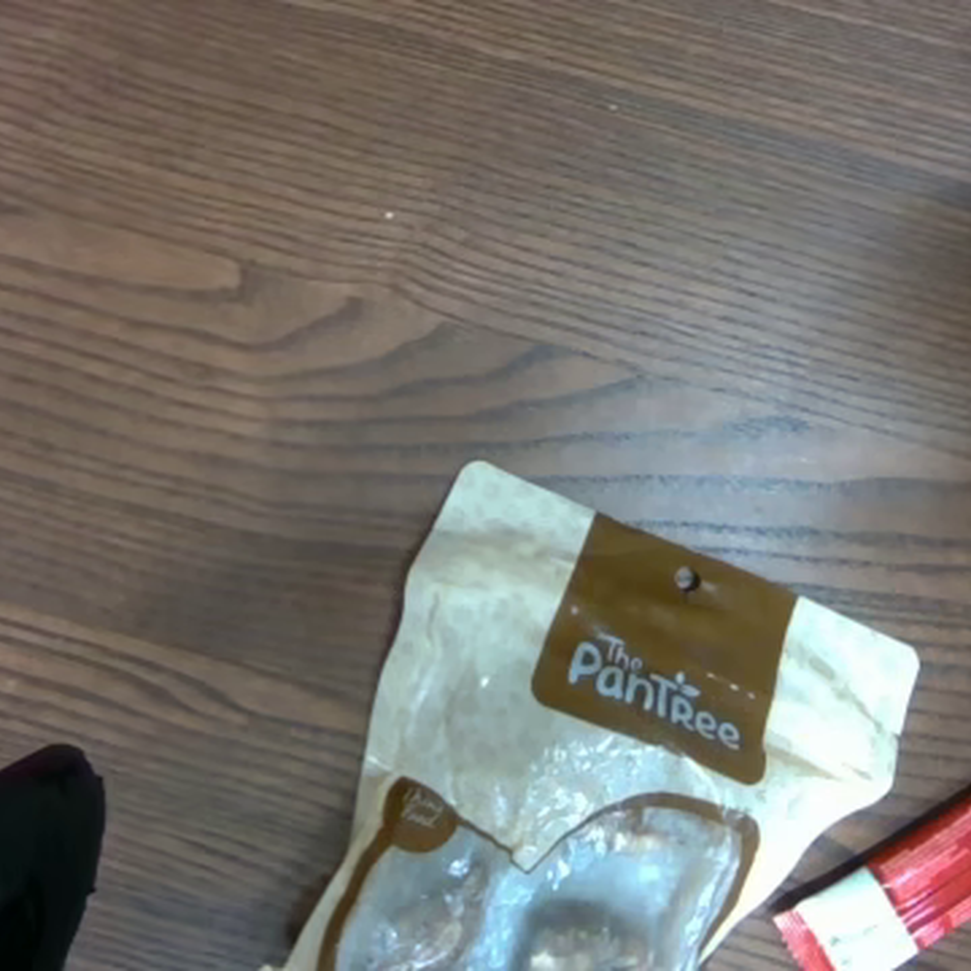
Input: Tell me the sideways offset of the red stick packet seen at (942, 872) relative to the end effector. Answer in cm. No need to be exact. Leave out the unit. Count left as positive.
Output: -12
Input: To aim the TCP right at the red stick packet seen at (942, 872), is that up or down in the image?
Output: down
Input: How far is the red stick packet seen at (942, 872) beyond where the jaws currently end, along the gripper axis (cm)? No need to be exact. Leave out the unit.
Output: 12
